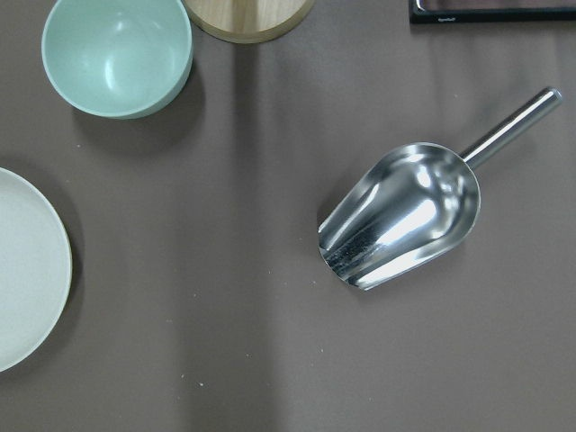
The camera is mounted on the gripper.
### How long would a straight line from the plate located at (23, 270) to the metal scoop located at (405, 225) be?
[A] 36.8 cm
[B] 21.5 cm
[A] 36.8 cm

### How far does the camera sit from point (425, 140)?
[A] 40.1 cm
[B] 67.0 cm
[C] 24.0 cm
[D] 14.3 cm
[A] 40.1 cm

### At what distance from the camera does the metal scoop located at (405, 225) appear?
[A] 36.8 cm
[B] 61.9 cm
[A] 36.8 cm

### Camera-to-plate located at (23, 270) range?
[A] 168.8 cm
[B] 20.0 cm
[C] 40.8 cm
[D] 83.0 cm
[C] 40.8 cm

